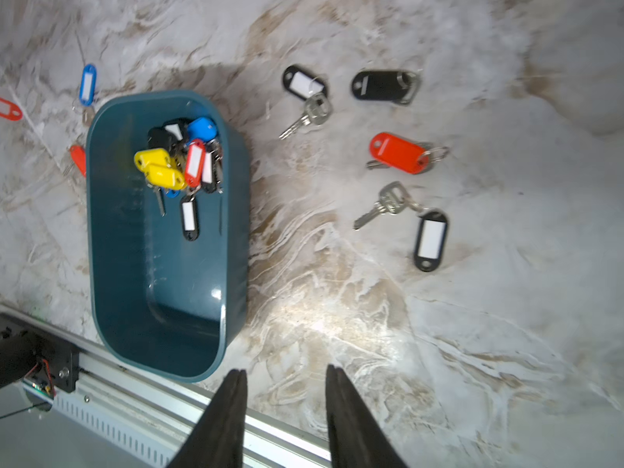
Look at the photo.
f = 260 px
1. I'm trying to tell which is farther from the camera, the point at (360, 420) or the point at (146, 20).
The point at (146, 20).
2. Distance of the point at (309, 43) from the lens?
Roughly 244 mm.
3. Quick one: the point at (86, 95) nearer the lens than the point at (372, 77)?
No.
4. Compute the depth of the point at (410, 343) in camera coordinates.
Roughly 248 mm.
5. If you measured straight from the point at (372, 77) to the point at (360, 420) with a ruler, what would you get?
Roughly 238 mm.
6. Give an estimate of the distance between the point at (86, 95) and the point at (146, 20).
Roughly 121 mm.
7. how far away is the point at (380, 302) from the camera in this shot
Roughly 251 mm.
